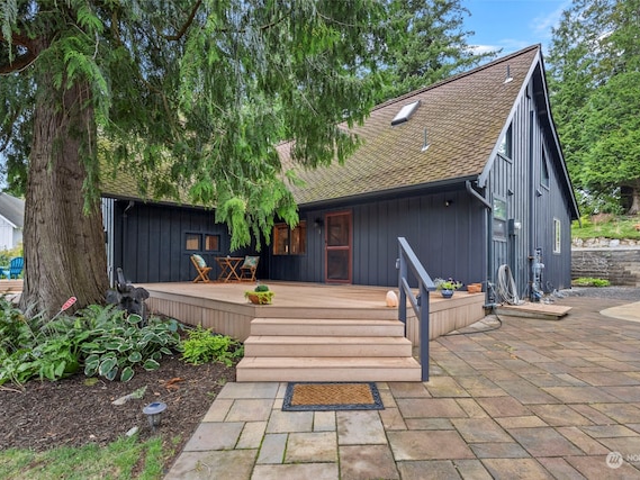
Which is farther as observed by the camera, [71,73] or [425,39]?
[425,39]

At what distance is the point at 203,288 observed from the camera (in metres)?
6.11

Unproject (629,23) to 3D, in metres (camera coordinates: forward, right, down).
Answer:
(17.17, 16.40, -11.49)

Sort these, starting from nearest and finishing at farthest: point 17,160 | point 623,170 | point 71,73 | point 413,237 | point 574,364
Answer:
point 71,73 < point 574,364 < point 17,160 < point 413,237 < point 623,170

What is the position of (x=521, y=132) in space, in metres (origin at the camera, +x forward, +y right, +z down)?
(7.42, 4.57, -2.44)

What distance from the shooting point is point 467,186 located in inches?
207

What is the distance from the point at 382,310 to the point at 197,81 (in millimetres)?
2820

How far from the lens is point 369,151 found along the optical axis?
8.26 meters

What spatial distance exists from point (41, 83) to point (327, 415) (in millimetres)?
3765

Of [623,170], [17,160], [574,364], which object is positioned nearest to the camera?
[574,364]

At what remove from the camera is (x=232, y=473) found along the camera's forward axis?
1.69 metres

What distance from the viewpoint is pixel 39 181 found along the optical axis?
375 centimetres

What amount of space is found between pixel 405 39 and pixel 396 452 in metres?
3.55

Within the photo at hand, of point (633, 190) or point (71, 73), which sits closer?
point (71, 73)

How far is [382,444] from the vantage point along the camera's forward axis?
1.94 metres

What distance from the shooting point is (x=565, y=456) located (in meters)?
1.79

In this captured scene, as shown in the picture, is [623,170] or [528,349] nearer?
[528,349]

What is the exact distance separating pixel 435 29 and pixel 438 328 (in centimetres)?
1784

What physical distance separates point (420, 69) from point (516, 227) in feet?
45.0

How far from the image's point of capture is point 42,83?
10.1 feet

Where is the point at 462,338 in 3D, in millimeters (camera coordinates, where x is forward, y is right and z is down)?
(4370, 1903, 1314)

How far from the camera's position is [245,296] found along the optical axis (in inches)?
169

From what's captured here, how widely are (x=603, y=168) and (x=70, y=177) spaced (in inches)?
843
